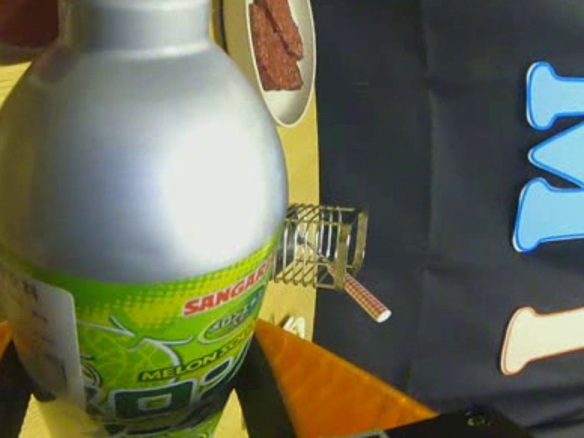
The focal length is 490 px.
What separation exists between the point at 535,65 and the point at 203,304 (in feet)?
2.41

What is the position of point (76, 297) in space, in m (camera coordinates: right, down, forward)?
(-0.037, 0.017, 0.081)

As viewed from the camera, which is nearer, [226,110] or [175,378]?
[226,110]

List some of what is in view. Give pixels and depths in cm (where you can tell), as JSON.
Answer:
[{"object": "silver aluminium bottle", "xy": [133, 158], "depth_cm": 7.3}, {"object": "small wire holder", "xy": [324, 249]}]

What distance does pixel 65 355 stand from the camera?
94 mm

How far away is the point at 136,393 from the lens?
104 mm

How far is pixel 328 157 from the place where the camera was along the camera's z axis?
0.80 m

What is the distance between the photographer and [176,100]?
0.252 ft

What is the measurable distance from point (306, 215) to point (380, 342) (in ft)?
1.72

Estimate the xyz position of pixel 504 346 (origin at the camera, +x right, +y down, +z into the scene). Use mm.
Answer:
(410, 281, 835)

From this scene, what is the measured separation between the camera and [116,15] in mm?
70

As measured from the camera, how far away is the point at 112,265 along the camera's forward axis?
78 millimetres

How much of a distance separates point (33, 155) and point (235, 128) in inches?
1.39

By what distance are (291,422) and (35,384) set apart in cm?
6.9

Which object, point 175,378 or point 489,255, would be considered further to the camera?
point 489,255

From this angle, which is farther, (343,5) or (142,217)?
(343,5)

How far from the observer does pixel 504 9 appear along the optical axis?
0.63 m

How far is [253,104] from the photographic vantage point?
91 millimetres
